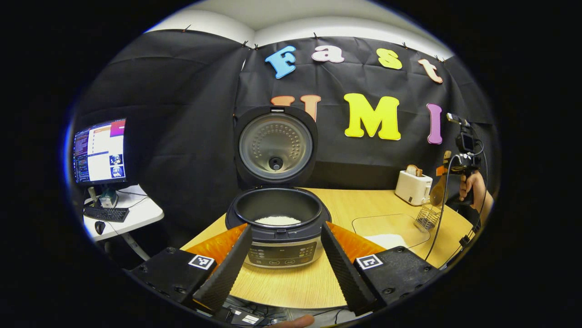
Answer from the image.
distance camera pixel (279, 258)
~7.5in
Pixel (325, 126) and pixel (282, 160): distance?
~19.4in
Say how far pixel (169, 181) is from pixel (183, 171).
~4.9in
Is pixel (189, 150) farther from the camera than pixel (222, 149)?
no
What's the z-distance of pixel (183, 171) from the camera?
~27.9in
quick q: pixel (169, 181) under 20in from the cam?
no
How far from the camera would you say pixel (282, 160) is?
~15.0in
